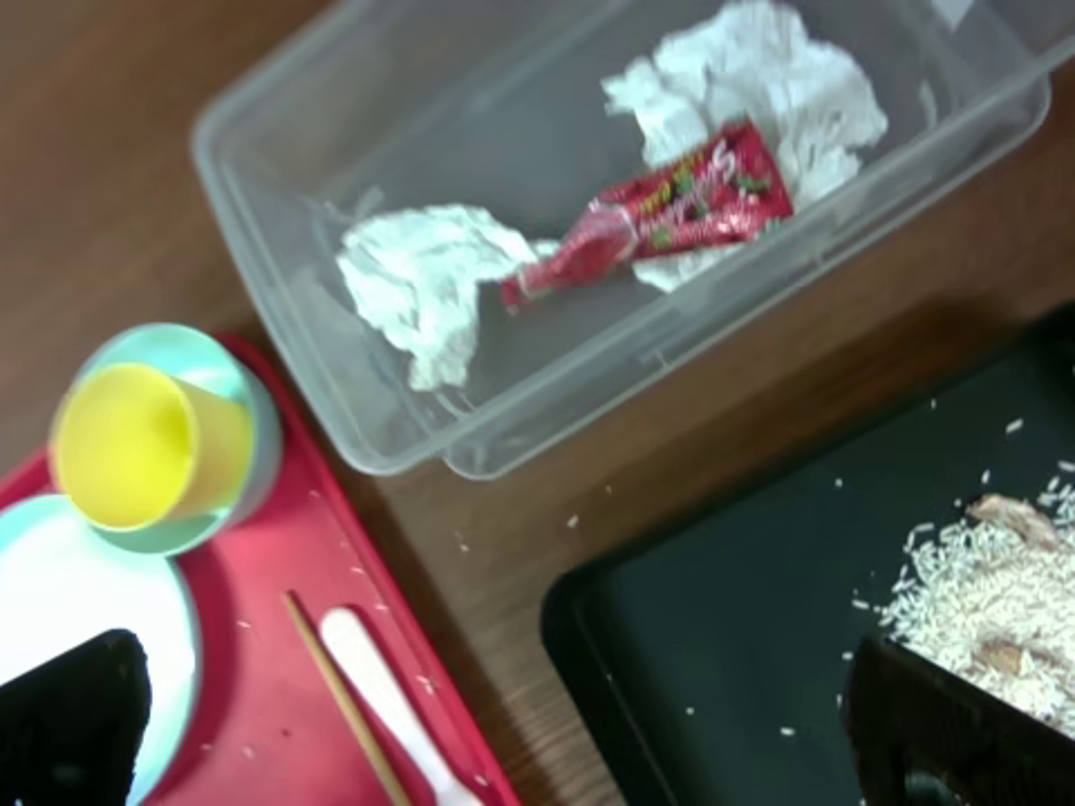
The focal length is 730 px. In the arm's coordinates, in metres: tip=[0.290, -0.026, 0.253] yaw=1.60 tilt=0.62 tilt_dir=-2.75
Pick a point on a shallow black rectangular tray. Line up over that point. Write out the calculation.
Shallow black rectangular tray: pixel (704, 625)
Where the gripper would land: (634, 553)
Offset right in the image ≈ 0.031 m
Offset up in the image ≈ -0.032 m
Image right, in the arm's axes = (cos(yaw), sin(yaw)) = (cos(1.60), sin(1.60)) = (-0.029, 1.000)
Image up, in the arm's axes = (-sin(yaw), cos(yaw)) = (-1.000, -0.029)
Move = offset right × image right + offset up × image up = 0.031 × (-0.029, 1.000) + (-0.032) × (-1.000, -0.029) = (0.031, 0.032) m
Goal = tip + move = (0.290, -0.026) + (0.031, 0.032) = (0.321, 0.006) m
Length of the move = √(0.031² + 0.032²) = 0.045 m
Lined up to begin with (within 0.02 m)? 0.045 ≥ 0.02, so no
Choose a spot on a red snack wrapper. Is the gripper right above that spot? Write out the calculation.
Red snack wrapper: pixel (708, 200)
Where the gripper would land: (634, 553)
Offset right in the image ≈ 0.039 m
Offset up in the image ≈ 0.157 m
Image right, in the arm's axes = (cos(yaw), sin(yaw)) = (cos(1.60), sin(1.60)) = (-0.029, 1.000)
Image up, in the arm's axes = (-sin(yaw), cos(yaw)) = (-1.000, -0.029)
Move = offset right × image right + offset up × image up = 0.039 × (-0.029, 1.000) + 0.157 × (-1.000, -0.029) = (-0.158, 0.034) m
Goal = tip + move = (0.290, -0.026) + (-0.158, 0.034) = (0.132, 0.008) m
Length of the move = √((-0.158)² + 0.034²) = 0.162 m
Lined up (within 0.02 m)? 0.162 ≥ 0.02, so no
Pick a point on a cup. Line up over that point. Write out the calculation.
Cup: pixel (151, 439)
Where the gripper would land: (634, 553)
Offset right in the image ≈ -0.232 m
Offset up in the image ≈ 0.053 m
Image right, in the arm's axes = (cos(yaw), sin(yaw)) = (cos(1.60), sin(1.60)) = (-0.029, 1.000)
Image up, in the arm's axes = (-sin(yaw), cos(yaw)) = (-1.000, -0.029)
Move = offset right × image right + offset up × image up = -0.232 × (-0.029, 1.000) + 0.053 × (-1.000, -0.029) = (-0.046, -0.234) m
Goal = tip + move = (0.290, -0.026) + (-0.046, -0.234) = (0.244, -0.260) m
Length of the move = √((-0.046)² + (-0.234)²) = 0.238 m
Lined up to begin with (within 0.02 m)? 0.238 ≥ 0.02, so no
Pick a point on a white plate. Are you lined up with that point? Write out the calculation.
White plate: pixel (41, 589)
Where the gripper would land: (634, 553)
Offset right in the image ≈ -0.346 m
Offset up in the image ≈ -0.030 m
Image right, in the arm's axes = (cos(yaw), sin(yaw)) = (cos(1.60), sin(1.60)) = (-0.029, 1.000)
Image up, in the arm's axes = (-sin(yaw), cos(yaw)) = (-1.000, -0.029)
Move = offset right × image right + offset up × image up = -0.346 × (-0.029, 1.000) + (-0.030) × (-1.000, -0.029) = (0.040, -0.345) m
Goal = tip + move = (0.290, -0.026) + (0.040, -0.345) = (0.330, -0.371) m
Length of the move = √(0.040² + (-0.345)²) = 0.347 m
Lined up (within 0.02 m)? 0.347 ≥ 0.02, so no
